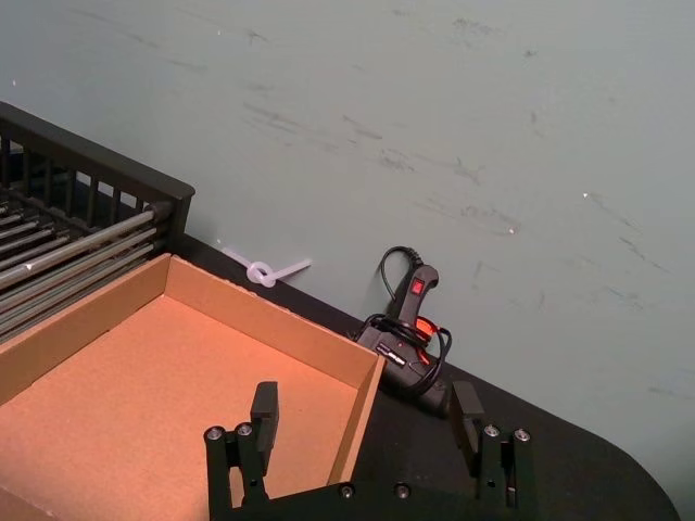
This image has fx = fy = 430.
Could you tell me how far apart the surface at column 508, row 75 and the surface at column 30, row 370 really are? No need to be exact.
About 38 cm

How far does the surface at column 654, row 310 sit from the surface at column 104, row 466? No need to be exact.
About 42 cm

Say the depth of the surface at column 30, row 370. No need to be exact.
About 25 cm

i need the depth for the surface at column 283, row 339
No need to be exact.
About 36 cm

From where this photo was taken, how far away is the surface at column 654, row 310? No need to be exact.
About 36 cm

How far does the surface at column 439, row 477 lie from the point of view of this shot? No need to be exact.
About 31 cm

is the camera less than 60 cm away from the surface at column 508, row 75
Yes

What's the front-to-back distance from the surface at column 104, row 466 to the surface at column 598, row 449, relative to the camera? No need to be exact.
About 17 cm

